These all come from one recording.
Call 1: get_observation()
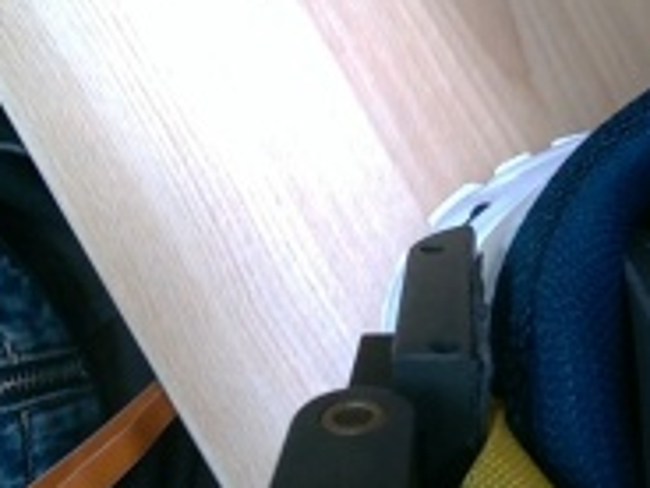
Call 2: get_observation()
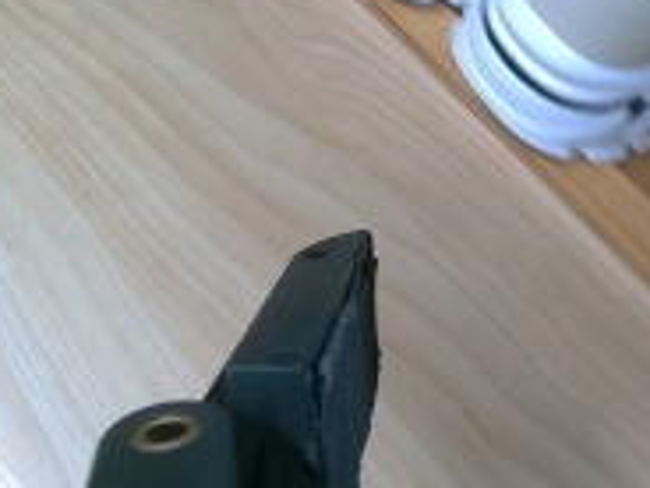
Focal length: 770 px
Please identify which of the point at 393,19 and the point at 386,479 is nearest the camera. The point at 386,479.
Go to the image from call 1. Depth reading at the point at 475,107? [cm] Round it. 19 cm.
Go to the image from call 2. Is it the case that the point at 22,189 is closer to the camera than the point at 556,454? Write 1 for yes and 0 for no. 0
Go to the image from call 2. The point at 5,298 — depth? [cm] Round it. 27 cm.
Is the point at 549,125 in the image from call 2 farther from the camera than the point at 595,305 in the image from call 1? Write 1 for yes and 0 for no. 1
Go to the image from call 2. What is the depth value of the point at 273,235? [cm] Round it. 27 cm.
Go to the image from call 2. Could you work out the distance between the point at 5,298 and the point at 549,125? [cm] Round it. 18 cm.
